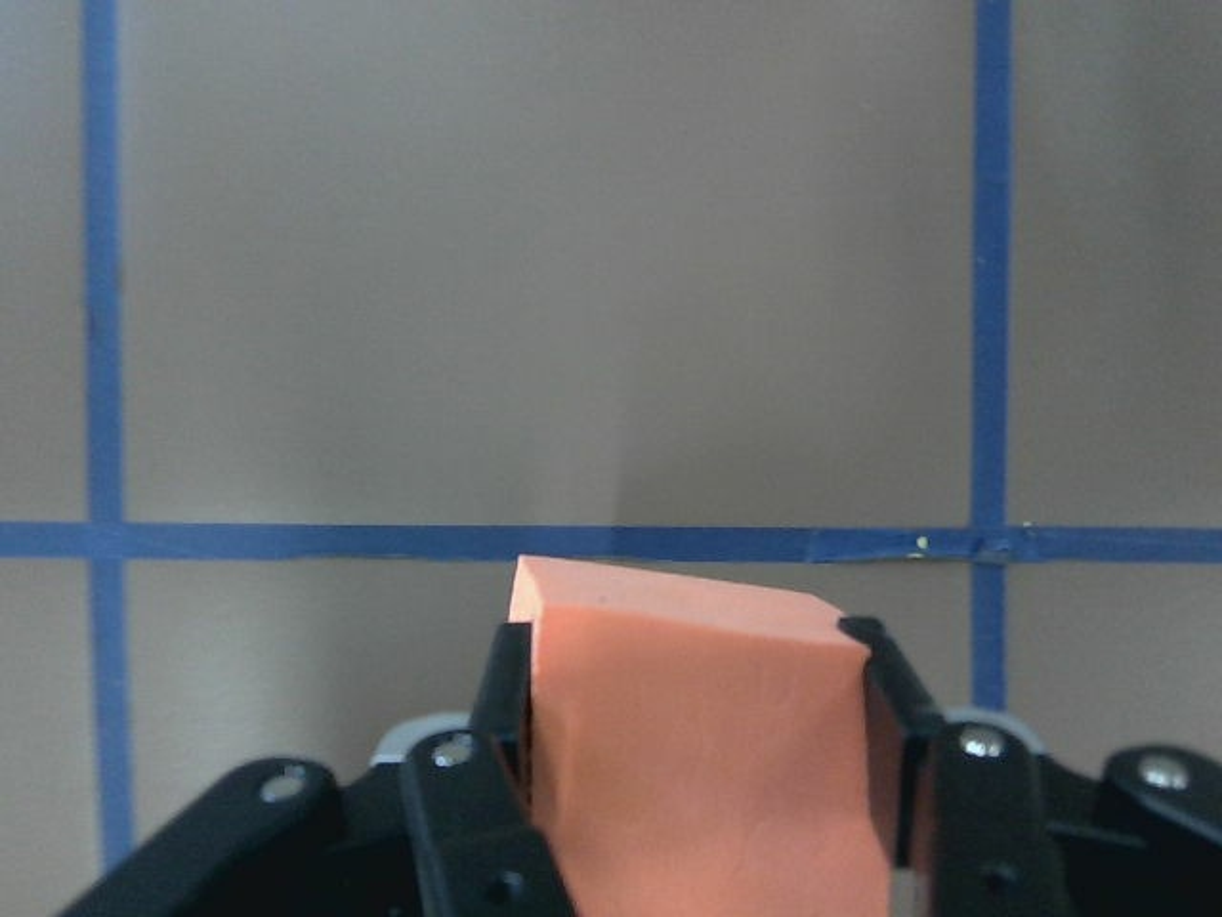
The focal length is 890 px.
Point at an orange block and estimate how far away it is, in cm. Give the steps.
Pixel: (697, 734)
Edge pixels: (531, 737), (863, 737)
Size in pixels = 863 − 531 = 332 px
Actual size ≈ 4.9 cm
Depth = focal length × actual size ÷ size in pixels = 890 × 4.9 ÷ 332 = 13.1 cm
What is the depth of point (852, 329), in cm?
25.3
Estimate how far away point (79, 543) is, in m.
0.251
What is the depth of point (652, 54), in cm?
25.3
